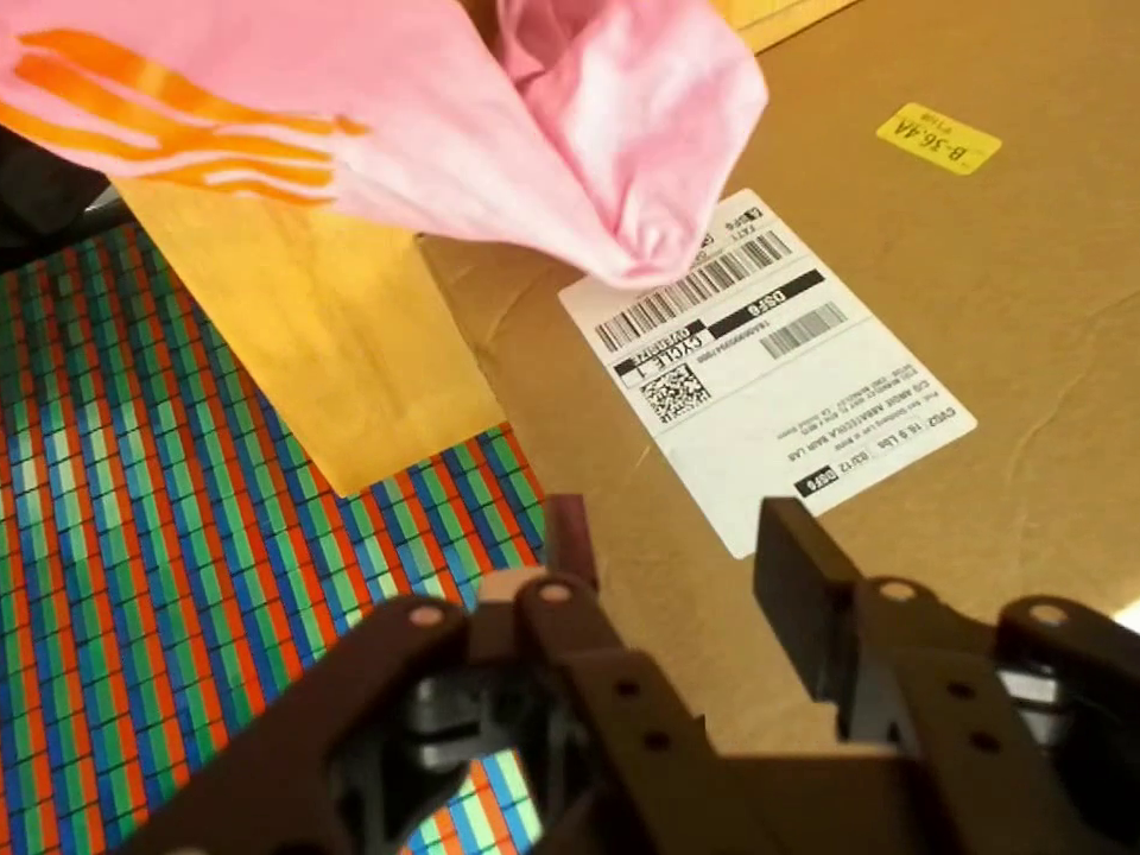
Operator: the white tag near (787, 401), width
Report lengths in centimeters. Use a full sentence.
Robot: Side to side, the width of the white tag near (787, 401) is about 10.1 centimeters.
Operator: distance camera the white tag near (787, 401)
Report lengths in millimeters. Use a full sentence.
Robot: The white tag near (787, 401) sits 339 millimeters from the camera.
